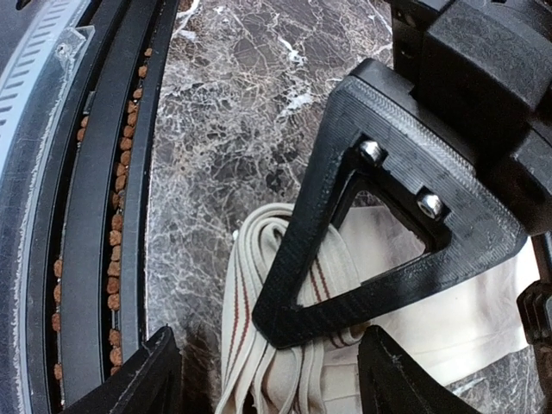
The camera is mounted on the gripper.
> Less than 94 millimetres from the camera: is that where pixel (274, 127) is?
no
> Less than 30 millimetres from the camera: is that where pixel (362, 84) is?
no
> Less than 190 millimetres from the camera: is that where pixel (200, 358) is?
yes
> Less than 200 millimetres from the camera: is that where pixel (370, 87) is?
yes
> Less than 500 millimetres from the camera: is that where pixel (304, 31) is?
yes
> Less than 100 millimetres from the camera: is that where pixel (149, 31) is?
no
